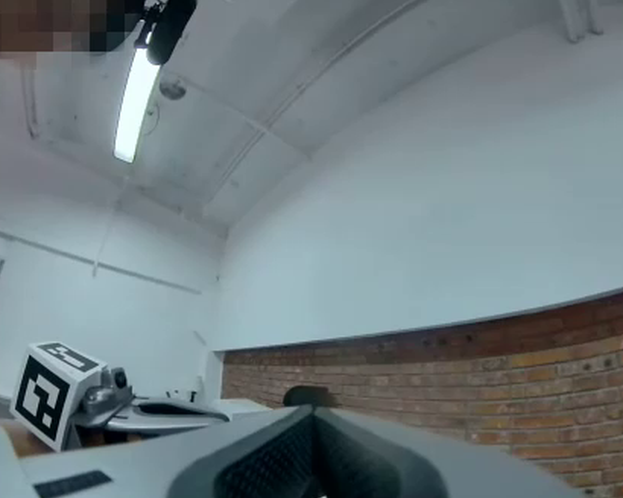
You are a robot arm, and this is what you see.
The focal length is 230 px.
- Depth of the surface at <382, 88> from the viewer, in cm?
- 149.4 cm
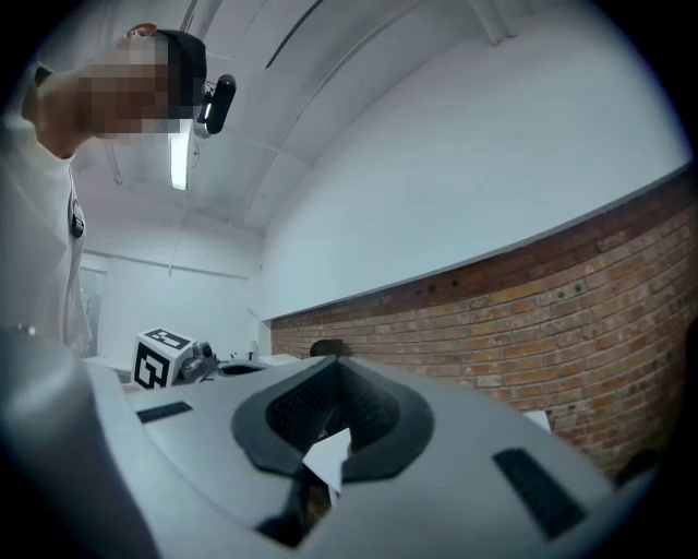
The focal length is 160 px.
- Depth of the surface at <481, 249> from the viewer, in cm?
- 51.3 cm
